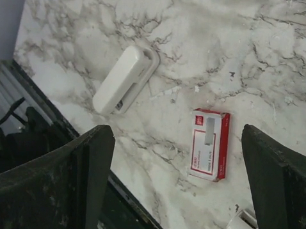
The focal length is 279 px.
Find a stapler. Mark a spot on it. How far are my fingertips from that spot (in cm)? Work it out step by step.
Where the fingertips would meet: pixel (176, 131), depth: about 14.9 cm
Stapler: pixel (126, 78), depth: about 32.6 cm
Ahead = object depth - fingertip depth = 32.6 - 14.9 = 17.7 cm
Right of the fingertips: about -6.5 cm
Down from the fingertips: about -4.0 cm
Straight-line distance = sqrt(ahead^2 + right^2 + down^2) = sqrt(17.7^2 + (-6.5)^2 + (-4.0)^2) = 19.3 cm
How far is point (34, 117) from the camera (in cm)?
52.6
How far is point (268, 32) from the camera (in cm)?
26.0
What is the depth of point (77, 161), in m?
0.102
